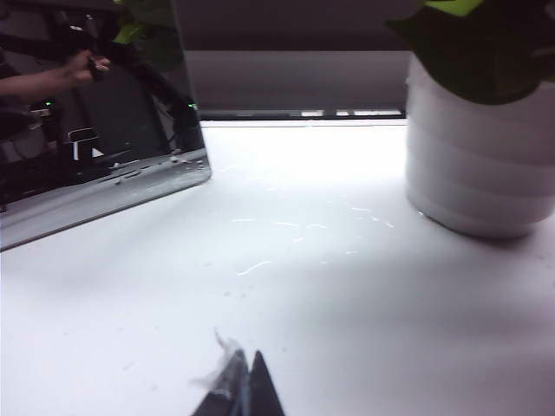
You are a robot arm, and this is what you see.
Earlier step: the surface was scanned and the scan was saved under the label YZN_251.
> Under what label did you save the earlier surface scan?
YZN_251
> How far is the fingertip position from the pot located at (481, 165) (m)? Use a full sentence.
The distance separating the pot located at (481, 165) from the fingertips is 0.234 m.
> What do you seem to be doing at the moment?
Reaching down toward the white surface, though the exact goal is unclear
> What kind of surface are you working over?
It is a bright white, glossy-looking surface with some small marks on it.
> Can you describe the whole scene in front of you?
A bright white surface fills most of the view, with a white pot holding a green-leaved plant on the right. On the left, a mirror-like panel shows a dark scene with someone's hand and some equipment. Dark gripper tips are at the bottom, with a wispy whitish patch beside them.
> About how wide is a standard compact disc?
About 12 centimetres
